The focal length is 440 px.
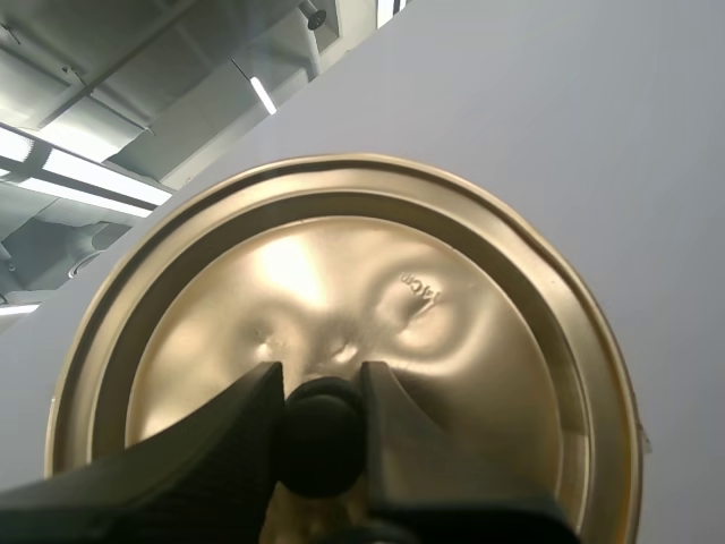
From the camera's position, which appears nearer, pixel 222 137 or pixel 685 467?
pixel 685 467

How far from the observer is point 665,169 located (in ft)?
0.964

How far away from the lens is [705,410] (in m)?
0.265

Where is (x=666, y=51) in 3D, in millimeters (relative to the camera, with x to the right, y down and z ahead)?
(210, -151, 308)

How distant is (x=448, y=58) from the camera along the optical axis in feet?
1.021

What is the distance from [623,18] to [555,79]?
0.069 m

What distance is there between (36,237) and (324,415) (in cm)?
191.0

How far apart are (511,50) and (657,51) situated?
4.01 inches

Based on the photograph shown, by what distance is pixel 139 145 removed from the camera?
1676mm

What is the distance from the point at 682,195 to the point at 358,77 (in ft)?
0.760

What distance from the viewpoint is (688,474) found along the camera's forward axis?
0.259 metres

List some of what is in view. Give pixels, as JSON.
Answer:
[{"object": "lid", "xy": [340, 283]}]

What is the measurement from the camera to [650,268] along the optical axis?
0.912 ft

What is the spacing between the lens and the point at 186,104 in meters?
1.643

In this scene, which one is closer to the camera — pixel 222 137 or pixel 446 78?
pixel 446 78

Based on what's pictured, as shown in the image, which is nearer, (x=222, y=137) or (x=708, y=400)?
(x=708, y=400)

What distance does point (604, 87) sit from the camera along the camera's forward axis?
0.305 metres

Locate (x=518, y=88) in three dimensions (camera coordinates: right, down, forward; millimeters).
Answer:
(105, -123, 307)
